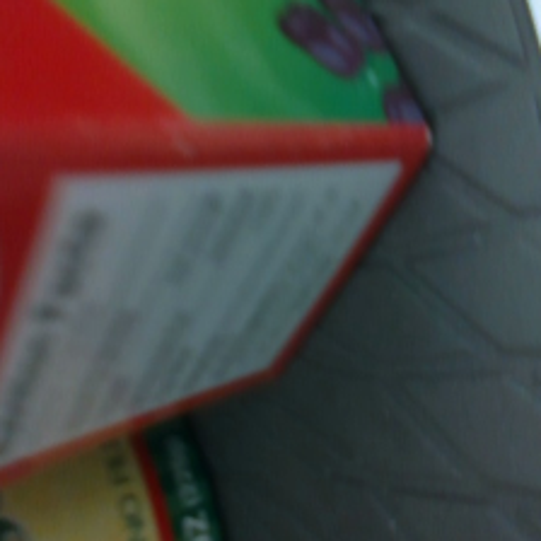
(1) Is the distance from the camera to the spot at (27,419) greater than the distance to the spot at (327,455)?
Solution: no
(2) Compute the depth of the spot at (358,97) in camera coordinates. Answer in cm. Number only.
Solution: 6.1
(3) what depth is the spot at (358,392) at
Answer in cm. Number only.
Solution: 7.7
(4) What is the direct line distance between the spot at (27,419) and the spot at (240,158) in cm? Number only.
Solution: 2.6
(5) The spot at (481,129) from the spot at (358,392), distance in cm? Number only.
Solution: 2.7
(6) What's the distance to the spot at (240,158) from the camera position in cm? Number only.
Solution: 4.8
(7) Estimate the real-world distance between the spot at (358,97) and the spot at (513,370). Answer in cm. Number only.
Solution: 2.5
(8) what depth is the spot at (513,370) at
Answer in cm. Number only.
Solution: 6.2
